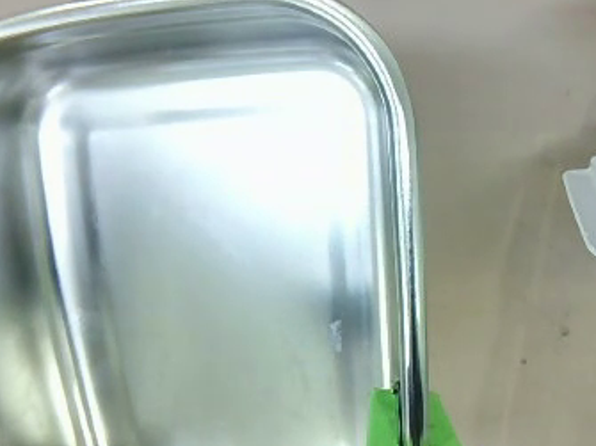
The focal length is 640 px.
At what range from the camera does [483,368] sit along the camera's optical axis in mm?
320

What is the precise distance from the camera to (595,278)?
30.3 centimetres

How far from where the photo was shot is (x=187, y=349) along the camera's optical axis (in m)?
0.316

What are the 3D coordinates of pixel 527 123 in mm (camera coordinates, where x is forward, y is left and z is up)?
(300, -112, 49)

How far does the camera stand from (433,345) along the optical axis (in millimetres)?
323

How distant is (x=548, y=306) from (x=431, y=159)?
97 millimetres

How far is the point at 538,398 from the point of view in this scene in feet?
1.038

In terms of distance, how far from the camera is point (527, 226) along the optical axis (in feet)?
1.006

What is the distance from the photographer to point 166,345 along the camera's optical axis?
0.316m

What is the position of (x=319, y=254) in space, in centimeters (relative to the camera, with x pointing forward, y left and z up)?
(29.1, -0.9, -1.4)

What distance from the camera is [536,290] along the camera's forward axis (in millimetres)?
310

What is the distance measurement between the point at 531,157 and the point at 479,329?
0.092 meters

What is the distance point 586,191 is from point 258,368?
17.8 cm

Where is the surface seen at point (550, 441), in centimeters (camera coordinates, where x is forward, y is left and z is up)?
(31.8, -13.5, -11.9)

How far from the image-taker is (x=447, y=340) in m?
0.321
